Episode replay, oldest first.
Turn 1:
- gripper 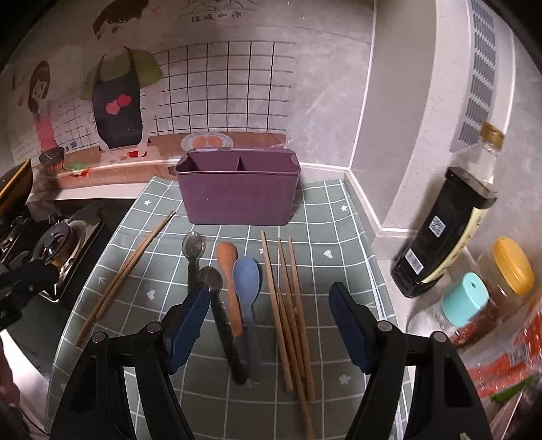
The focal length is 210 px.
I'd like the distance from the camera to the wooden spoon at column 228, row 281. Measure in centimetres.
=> about 26.7 centimeters
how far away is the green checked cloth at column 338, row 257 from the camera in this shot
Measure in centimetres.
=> about 30.9 centimeters
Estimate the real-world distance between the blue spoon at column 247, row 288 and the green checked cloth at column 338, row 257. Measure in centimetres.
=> about 14.9 centimeters
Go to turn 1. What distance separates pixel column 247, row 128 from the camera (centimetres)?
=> about 38.1 centimeters
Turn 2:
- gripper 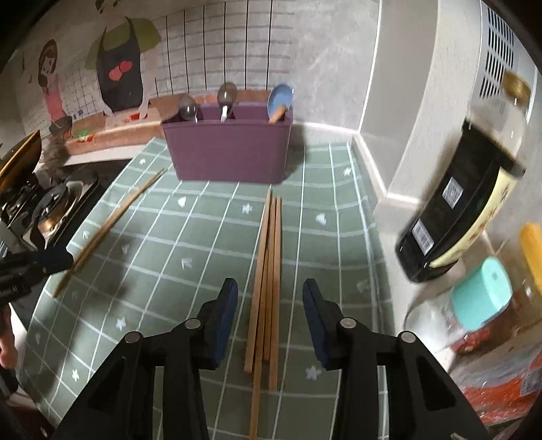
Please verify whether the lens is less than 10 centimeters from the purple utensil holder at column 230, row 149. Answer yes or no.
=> no
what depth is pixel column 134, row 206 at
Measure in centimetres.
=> about 28.2 centimeters
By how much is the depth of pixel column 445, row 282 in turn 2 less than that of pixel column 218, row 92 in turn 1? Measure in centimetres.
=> 12.2 centimeters
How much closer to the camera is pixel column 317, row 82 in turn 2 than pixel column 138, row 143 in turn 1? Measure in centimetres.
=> 9.2 centimeters
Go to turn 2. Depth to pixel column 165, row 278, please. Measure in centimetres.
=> about 20.9 centimeters
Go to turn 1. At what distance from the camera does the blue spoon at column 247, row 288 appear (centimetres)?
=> about 25.7 centimeters
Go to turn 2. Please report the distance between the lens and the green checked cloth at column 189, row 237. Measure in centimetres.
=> about 24.7 centimeters
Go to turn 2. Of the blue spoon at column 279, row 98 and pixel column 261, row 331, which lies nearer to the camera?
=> pixel column 261, row 331
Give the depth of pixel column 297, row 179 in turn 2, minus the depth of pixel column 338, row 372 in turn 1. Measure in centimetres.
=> 14.8 centimeters
